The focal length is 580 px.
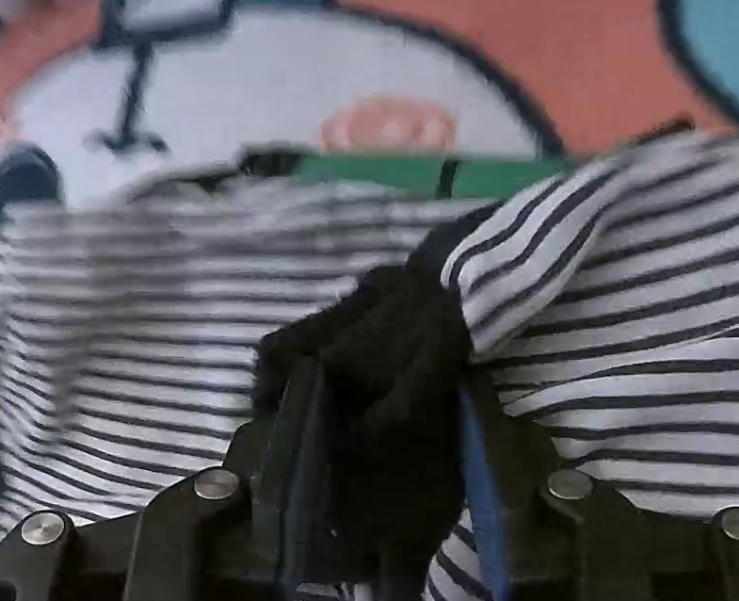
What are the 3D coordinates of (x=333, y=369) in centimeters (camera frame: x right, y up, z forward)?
(-0.7, -1.4, 11.3)

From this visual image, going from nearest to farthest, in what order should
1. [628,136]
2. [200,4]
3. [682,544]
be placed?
[682,544] < [628,136] < [200,4]

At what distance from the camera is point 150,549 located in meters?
0.068

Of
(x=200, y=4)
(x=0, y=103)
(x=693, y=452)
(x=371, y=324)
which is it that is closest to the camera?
(x=693, y=452)

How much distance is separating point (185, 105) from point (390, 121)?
91 mm

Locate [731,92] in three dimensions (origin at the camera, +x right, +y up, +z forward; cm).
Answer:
(10.5, 5.7, 13.5)

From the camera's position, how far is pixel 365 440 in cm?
10.8

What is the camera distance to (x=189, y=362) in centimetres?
15.1

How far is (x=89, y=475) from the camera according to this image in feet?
0.534

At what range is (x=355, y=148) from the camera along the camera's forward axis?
0.570 ft

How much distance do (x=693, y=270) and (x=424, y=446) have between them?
61 mm

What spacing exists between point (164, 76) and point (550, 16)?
0.159 m

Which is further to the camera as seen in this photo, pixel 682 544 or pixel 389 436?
pixel 389 436

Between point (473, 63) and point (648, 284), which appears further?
point (473, 63)

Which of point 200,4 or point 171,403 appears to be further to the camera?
point 200,4

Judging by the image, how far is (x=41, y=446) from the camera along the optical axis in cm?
16.9

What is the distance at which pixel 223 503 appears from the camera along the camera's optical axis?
7.8cm

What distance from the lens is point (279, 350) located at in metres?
0.123

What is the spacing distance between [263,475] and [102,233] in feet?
0.339

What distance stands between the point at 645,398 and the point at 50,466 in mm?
177

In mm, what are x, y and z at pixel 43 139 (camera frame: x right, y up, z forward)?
(-164, 75, 249)

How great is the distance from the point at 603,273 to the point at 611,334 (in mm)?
12

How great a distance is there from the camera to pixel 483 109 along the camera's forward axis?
0.531 ft
